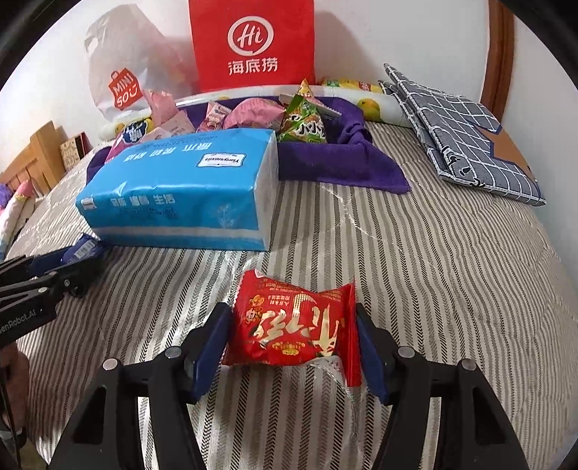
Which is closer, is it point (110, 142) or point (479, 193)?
point (479, 193)

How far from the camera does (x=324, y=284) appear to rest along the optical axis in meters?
0.14

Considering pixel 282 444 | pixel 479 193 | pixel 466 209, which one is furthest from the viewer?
pixel 479 193

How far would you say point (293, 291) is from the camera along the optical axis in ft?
0.35

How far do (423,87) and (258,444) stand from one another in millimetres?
587

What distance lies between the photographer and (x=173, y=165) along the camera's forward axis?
0.417 feet

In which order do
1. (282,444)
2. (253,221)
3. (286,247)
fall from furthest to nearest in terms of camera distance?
1. (286,247)
2. (253,221)
3. (282,444)

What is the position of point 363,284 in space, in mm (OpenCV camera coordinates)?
(47, 30, 137)

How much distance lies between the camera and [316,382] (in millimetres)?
96

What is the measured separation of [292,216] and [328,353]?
4.37 inches

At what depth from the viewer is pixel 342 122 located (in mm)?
247

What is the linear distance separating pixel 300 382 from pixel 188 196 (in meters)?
0.12

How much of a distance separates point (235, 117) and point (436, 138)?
0.784ft

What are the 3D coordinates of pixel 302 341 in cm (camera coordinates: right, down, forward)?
(0.6, 4.6, 9.2)

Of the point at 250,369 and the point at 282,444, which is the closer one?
the point at 282,444

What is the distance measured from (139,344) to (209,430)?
0.217 feet

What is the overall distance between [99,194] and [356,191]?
0.21 metres

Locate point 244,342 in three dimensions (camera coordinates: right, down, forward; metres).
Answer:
(-0.021, 0.049, 0.096)

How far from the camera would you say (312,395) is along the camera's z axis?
0.301ft

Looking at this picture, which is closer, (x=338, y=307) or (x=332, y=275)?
(x=338, y=307)

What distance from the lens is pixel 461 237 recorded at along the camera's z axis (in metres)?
0.16

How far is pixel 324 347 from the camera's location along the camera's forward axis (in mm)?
92

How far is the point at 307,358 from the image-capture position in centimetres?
9.1
